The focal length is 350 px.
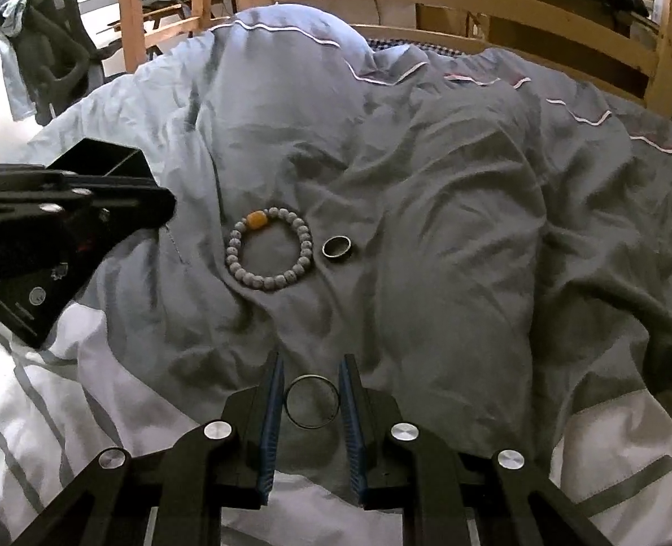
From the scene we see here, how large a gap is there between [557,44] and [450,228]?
0.855 m

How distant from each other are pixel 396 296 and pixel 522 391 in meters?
0.088

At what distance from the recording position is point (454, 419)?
135 millimetres

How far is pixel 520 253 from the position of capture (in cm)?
17.7

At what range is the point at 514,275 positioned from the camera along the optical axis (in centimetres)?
16.8

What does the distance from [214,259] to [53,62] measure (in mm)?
1524

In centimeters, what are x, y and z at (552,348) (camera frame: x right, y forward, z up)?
(12.9, 17.5, -4.3)

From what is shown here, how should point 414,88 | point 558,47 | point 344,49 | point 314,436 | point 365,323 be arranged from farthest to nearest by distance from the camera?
1. point 558,47
2. point 344,49
3. point 414,88
4. point 365,323
5. point 314,436

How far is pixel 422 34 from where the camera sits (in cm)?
66.8

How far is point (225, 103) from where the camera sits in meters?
0.344

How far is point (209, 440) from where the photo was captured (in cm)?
6.6

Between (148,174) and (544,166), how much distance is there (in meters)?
0.349

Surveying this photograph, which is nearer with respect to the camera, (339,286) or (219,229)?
(339,286)

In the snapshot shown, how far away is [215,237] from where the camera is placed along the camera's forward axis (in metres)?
0.245

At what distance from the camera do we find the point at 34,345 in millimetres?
192

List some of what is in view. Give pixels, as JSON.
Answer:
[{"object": "dark band ring", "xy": [336, 247]}, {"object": "thin ring", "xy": [312, 402]}]

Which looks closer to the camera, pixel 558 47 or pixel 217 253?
pixel 217 253

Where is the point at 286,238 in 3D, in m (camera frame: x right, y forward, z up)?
(-0.036, 0.256, 0.026)
